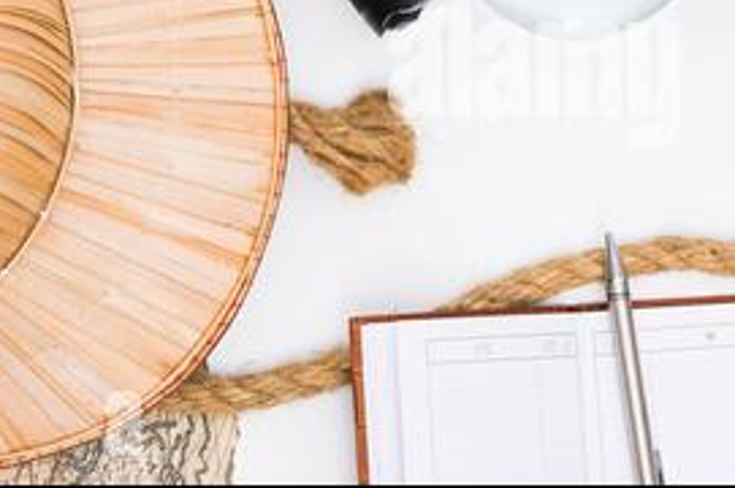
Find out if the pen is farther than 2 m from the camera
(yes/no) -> No.
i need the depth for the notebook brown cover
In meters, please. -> Around 0.953 m.
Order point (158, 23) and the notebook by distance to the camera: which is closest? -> Point (158, 23).
